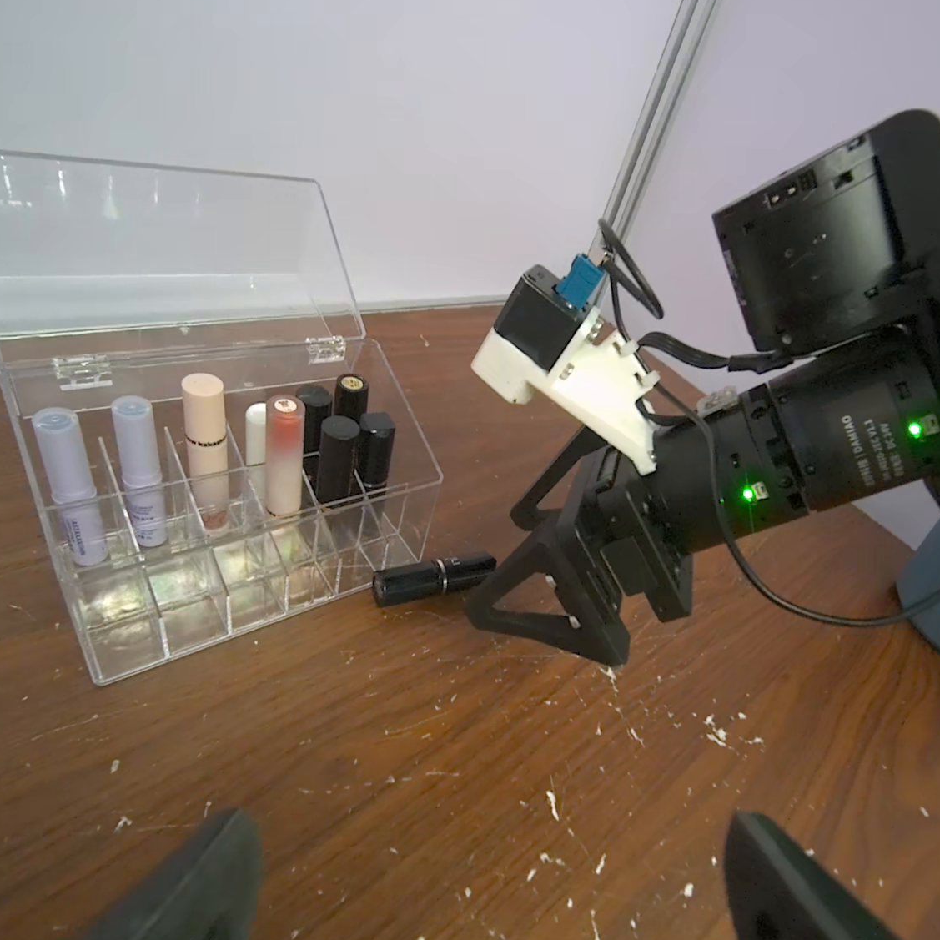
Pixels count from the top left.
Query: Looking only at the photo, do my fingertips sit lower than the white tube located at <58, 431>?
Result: Yes.
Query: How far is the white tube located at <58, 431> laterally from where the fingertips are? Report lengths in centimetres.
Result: 18.8 centimetres to the left or so.
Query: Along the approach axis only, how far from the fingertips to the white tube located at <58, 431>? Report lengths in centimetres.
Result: The white tube located at <58, 431> is 17.3 centimetres ahead.
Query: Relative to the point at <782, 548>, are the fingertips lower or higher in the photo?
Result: The fingertips are lower in the photo.
